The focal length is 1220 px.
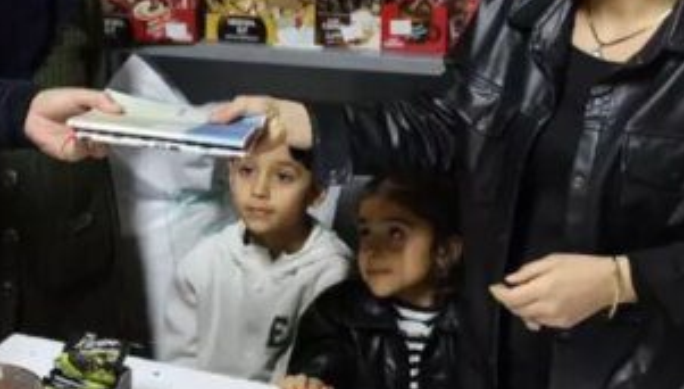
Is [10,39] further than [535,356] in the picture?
Yes

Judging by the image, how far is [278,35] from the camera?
9.57 feet

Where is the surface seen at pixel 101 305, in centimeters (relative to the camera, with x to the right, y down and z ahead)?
(-56, 26, 281)

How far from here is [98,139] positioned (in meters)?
1.81

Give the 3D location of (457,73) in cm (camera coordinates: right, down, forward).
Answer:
(19, -21, 212)

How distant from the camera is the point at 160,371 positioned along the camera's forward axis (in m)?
1.85

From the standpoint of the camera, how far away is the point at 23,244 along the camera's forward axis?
8.76 ft

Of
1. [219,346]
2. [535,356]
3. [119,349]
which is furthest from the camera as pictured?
[219,346]

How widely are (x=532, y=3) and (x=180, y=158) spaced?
1103mm

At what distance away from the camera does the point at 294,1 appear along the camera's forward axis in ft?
9.50

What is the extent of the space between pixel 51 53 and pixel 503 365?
47.3 inches

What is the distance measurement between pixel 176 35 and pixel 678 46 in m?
1.43

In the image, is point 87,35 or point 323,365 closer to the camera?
point 323,365

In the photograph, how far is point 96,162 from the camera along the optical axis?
2.70 m

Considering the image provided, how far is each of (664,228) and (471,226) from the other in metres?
0.31

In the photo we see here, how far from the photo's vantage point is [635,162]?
1874 mm

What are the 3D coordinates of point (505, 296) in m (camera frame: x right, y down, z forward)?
(0.22, 0.14, 1.71)

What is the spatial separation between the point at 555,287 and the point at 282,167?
32.0 inches

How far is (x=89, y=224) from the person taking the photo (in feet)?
8.86

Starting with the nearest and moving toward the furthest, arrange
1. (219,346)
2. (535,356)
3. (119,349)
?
(119,349) → (535,356) → (219,346)

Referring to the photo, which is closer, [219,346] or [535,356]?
[535,356]

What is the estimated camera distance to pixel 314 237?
2.50 m

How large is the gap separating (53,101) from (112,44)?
1062mm
